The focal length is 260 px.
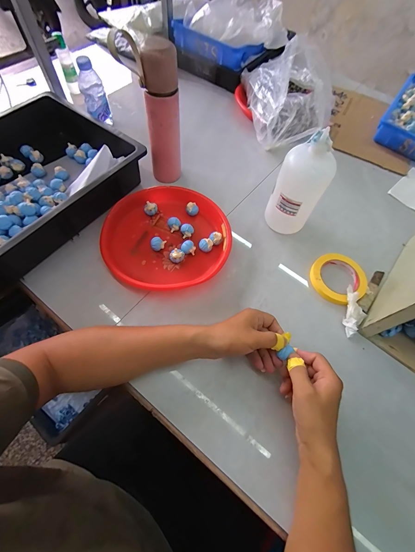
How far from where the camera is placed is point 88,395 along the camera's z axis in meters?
1.038

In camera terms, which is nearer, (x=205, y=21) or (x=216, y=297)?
(x=216, y=297)

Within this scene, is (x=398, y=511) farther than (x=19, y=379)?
Yes

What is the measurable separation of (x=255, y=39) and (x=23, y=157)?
0.740m

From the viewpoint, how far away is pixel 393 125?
0.691 meters

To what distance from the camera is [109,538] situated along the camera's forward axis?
1.120ft

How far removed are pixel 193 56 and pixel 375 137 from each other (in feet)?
1.907

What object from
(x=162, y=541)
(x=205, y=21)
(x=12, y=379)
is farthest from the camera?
(x=205, y=21)

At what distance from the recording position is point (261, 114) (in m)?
0.687

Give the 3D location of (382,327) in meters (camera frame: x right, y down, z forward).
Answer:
(0.291, 0.085, 0.432)

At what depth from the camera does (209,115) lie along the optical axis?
77.1 cm

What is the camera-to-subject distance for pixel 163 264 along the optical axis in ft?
1.706

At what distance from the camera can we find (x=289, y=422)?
39.9cm

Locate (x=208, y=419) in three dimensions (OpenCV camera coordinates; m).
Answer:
(0.002, 0.223, 0.403)

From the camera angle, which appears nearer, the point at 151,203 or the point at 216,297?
the point at 216,297

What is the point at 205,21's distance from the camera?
0.772 meters

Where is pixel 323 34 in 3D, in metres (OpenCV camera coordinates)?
(0.731, -1.522, 1.640)

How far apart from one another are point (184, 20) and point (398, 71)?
1.415 metres

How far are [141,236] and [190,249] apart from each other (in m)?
0.111

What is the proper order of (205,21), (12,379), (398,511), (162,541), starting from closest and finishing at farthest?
(12,379) → (398,511) → (162,541) → (205,21)

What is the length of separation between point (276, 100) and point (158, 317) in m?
0.591

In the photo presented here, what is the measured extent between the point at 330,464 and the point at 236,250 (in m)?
0.381

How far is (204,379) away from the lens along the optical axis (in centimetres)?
42.8
